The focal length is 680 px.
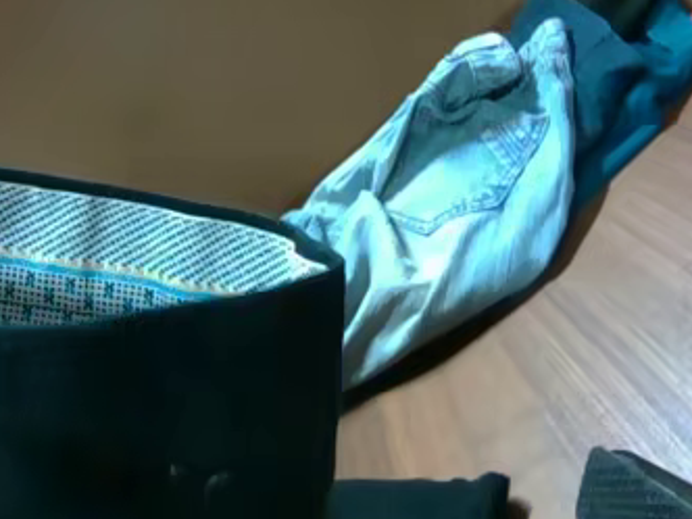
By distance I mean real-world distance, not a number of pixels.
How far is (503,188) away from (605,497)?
0.439 m

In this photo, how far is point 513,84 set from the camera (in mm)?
582

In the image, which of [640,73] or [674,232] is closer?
[674,232]

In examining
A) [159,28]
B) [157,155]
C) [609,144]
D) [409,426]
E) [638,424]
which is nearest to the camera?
[638,424]

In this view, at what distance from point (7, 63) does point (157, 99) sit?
19.8cm

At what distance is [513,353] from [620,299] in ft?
0.240

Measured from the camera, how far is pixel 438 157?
0.578m

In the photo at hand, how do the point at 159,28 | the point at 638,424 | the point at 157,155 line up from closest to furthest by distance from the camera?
the point at 638,424, the point at 159,28, the point at 157,155

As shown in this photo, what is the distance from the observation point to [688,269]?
0.405 metres

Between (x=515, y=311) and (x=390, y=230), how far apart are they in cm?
12.1

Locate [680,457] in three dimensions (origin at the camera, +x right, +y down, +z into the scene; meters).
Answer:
(0.152, 0.091, 0.332)

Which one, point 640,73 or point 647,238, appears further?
point 640,73

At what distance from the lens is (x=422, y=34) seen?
3.036 feet

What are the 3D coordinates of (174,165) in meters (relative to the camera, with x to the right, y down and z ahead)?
(-0.247, -0.134, 0.943)

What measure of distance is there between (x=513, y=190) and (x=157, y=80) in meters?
0.561

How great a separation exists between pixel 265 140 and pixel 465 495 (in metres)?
0.670

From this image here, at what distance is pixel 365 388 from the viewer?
1.767 feet

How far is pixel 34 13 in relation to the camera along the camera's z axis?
0.805 m

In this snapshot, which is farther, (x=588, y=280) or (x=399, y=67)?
(x=399, y=67)

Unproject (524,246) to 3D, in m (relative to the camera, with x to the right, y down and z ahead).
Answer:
(0.121, -0.009, 0.483)

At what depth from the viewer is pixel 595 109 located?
52.2cm

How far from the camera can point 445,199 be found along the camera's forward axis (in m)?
0.544

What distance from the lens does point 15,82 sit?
84.1 centimetres
